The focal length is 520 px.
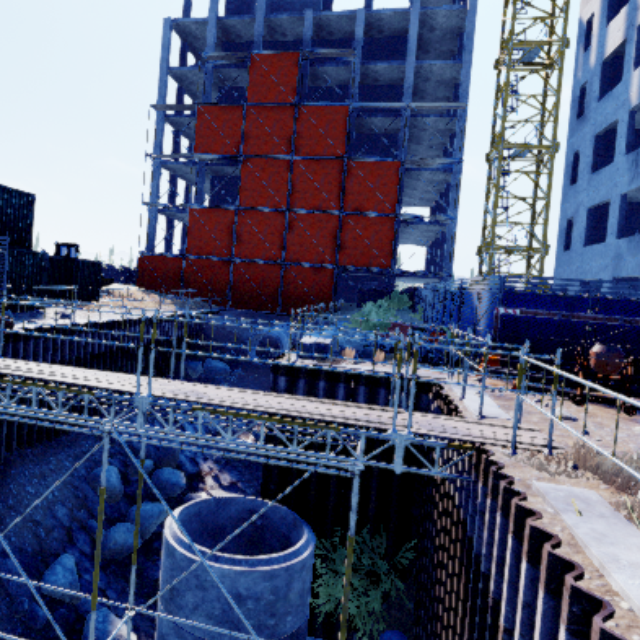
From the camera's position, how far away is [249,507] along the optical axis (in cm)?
1347

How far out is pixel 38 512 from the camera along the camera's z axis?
47.3 feet

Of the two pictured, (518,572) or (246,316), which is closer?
(518,572)

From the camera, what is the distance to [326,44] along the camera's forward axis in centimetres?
4432

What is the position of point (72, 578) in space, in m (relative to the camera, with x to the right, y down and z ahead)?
(-6.47, 6.69, 13.00)

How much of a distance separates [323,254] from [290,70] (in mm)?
14171

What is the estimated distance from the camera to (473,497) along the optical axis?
7.62 metres

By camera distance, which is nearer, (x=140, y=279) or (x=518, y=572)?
(x=518, y=572)

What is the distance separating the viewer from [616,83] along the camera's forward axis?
31186 millimetres

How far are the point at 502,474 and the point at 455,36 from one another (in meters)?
45.8

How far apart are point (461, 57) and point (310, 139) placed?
14.9 meters

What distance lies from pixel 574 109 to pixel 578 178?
5091mm

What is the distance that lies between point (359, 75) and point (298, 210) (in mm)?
11558

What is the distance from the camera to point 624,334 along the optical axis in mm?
13733

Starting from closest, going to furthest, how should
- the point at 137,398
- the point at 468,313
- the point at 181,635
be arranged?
the point at 137,398
the point at 181,635
the point at 468,313

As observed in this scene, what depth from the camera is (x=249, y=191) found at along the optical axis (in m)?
39.4

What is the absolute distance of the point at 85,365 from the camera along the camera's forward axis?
1858 centimetres

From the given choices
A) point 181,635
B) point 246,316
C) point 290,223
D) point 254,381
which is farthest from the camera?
point 290,223

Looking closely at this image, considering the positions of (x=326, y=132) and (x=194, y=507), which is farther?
(x=326, y=132)

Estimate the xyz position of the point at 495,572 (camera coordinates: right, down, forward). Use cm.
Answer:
(184, 271, 615)

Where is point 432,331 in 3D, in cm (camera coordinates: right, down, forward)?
(381, 32, 1932)

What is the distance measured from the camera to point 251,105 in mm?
39350

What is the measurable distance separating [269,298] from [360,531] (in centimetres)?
2736
